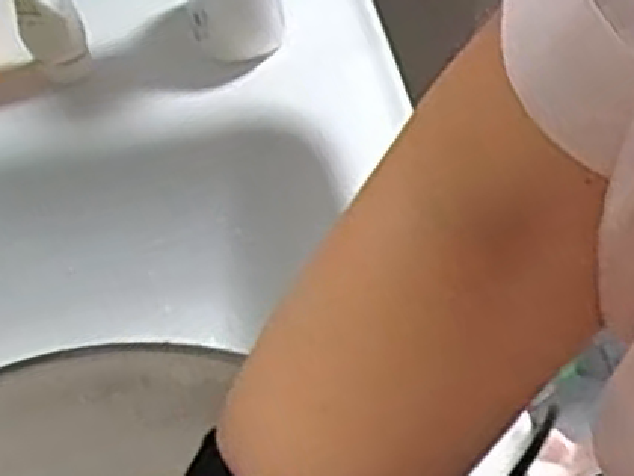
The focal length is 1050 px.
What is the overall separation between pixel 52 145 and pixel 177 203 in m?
0.092

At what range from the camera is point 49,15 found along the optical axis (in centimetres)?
66.1

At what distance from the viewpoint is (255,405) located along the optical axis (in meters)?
0.331

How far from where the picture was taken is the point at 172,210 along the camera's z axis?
70.3 cm

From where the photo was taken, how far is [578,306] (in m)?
0.311

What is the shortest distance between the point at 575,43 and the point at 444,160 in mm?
60

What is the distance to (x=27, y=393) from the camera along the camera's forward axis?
0.518m

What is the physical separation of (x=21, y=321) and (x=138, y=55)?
0.197m

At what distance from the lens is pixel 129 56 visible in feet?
2.287

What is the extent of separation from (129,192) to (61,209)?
1.81 inches

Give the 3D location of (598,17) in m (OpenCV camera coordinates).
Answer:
(0.066, -0.052, 0.251)

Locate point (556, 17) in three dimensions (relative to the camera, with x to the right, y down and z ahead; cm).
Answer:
(5.9, -5.5, 26.3)

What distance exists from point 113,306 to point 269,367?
0.404 m

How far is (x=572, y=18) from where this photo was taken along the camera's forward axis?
259 millimetres

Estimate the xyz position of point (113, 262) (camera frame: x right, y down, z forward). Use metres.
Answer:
(-0.138, 0.016, 0.706)

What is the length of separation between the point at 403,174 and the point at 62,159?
16.17 inches

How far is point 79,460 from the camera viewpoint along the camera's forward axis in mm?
555

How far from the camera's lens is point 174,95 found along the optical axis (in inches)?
27.25
